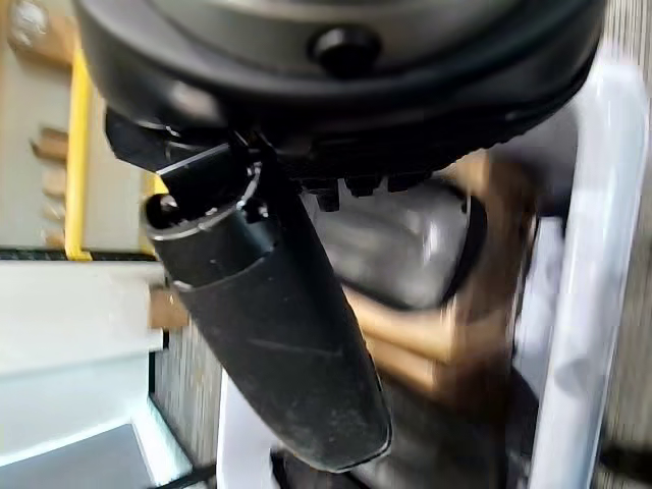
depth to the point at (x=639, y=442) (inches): 17.9
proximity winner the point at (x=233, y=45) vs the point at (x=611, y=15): point at (x=233, y=45)
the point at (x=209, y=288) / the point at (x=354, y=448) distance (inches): 2.4
